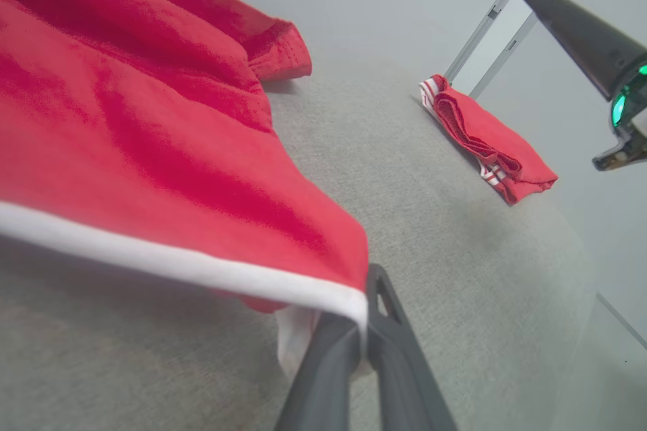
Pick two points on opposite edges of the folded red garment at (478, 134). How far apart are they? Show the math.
Real span ≈ 18.1 cm
Edges: (424, 80), (537, 192)
Span in the image = √((537 - 424)² + (192 - 80)²) = 159 px
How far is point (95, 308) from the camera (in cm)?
11.1
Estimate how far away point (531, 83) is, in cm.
106.3
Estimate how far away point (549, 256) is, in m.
0.341
